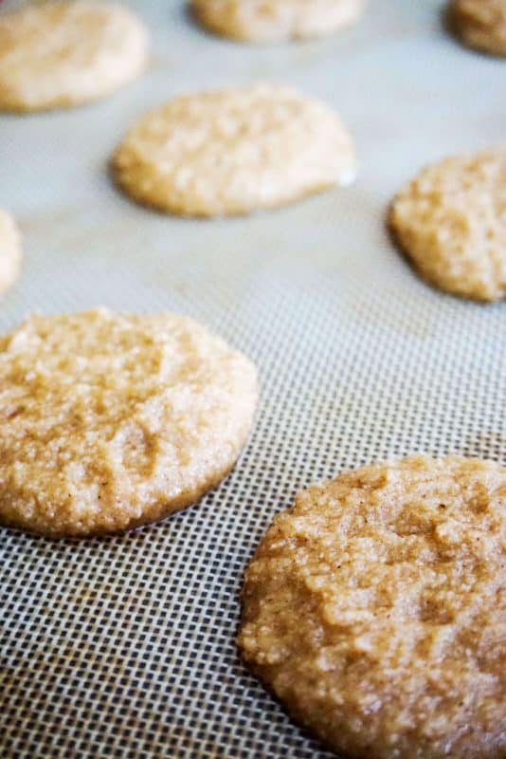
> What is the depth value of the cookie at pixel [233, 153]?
30.8 cm.
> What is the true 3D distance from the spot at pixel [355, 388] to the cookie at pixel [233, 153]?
7.6 cm.
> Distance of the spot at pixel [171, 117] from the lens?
32.2 cm.
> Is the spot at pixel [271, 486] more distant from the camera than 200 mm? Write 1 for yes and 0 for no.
1
